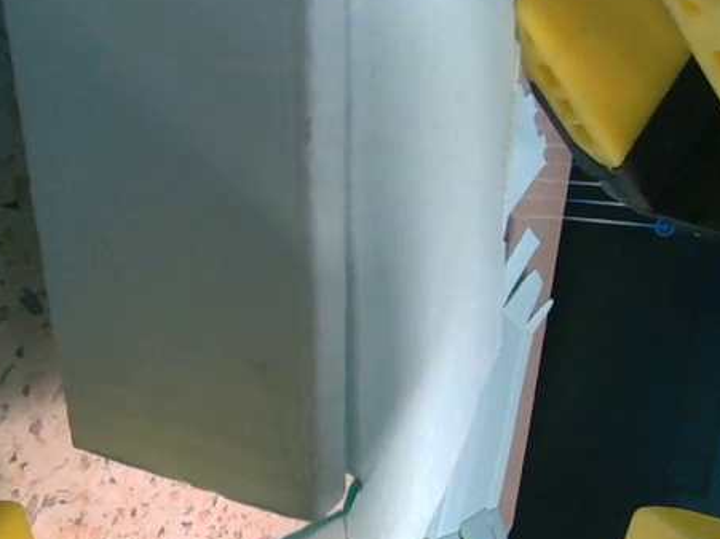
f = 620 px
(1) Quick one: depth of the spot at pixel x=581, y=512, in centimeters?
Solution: 64.7cm
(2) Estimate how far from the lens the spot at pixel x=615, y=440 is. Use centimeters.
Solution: 63.8cm
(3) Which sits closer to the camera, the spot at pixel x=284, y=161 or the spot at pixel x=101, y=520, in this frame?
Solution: The spot at pixel x=284, y=161
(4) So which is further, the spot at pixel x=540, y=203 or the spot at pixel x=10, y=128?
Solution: The spot at pixel x=540, y=203
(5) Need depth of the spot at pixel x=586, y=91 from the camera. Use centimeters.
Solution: 18.6cm
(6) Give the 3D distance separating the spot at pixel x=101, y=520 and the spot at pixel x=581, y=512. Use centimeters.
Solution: 63.5cm
